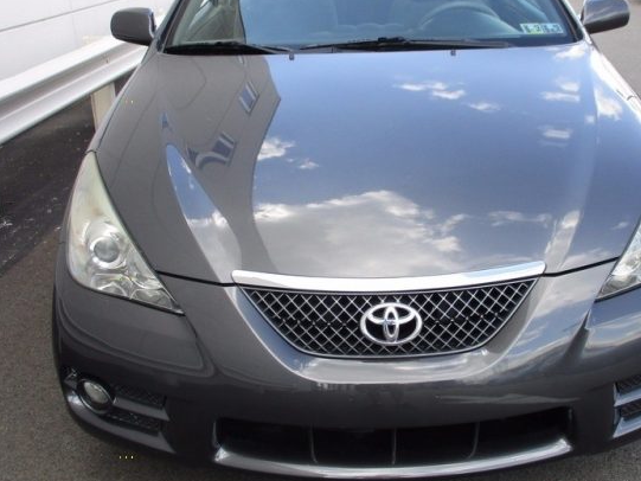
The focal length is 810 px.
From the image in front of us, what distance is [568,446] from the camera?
205cm

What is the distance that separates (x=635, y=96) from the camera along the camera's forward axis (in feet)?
9.23

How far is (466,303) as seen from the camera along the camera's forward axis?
198 cm

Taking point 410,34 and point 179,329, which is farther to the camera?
point 410,34

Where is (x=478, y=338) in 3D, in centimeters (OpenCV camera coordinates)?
(39, 24, 198)

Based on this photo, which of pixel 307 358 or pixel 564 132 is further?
pixel 564 132

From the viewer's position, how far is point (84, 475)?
8.13 ft

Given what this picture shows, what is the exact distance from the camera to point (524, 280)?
2.00m

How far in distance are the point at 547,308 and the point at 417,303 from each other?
12.7 inches

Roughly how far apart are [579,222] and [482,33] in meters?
1.42

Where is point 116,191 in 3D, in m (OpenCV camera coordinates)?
(-0.58, -0.14, 2.36)

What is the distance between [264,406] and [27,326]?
176 cm

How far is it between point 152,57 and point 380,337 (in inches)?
74.3

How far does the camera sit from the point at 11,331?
335 cm

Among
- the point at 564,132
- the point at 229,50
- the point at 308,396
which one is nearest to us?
the point at 308,396

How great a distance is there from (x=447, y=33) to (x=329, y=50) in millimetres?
503

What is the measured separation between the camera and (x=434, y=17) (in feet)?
11.0

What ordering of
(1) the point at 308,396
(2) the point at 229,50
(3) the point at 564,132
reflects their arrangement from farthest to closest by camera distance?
(2) the point at 229,50 > (3) the point at 564,132 > (1) the point at 308,396

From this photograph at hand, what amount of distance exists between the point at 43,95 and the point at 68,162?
2.35ft

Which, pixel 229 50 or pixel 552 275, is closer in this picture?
pixel 552 275

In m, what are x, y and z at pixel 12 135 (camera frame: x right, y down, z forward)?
(-1.70, -0.58, 4.55)

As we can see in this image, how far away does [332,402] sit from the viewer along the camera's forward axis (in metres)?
1.92

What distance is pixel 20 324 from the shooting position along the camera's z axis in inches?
134
